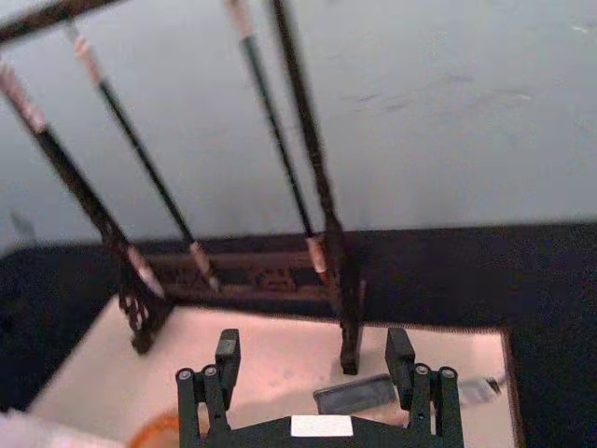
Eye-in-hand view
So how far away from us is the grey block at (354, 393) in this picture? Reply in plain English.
Close to 10.9 in.

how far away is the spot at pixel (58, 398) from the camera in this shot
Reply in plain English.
Around 16.6 in.

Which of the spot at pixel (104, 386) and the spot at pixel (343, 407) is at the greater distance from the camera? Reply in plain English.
Probably the spot at pixel (104, 386).

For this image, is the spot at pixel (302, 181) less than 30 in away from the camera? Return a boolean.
True

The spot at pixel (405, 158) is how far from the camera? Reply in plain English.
Estimated at 16.6 in.

